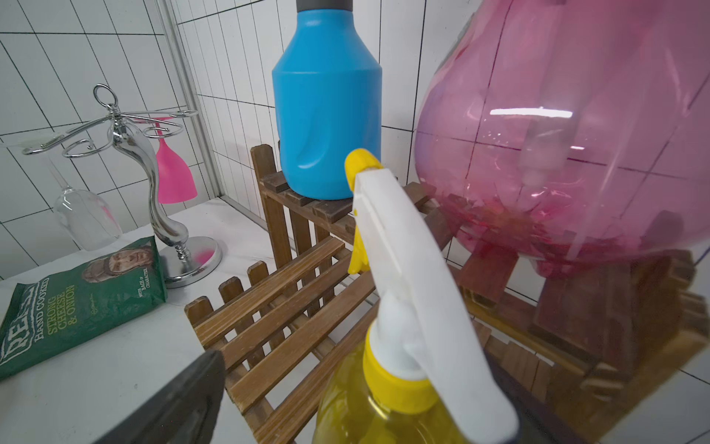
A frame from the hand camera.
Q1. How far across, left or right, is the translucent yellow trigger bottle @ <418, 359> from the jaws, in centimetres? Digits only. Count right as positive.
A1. +2.0

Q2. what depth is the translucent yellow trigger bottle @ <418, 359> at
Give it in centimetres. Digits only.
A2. 6.9

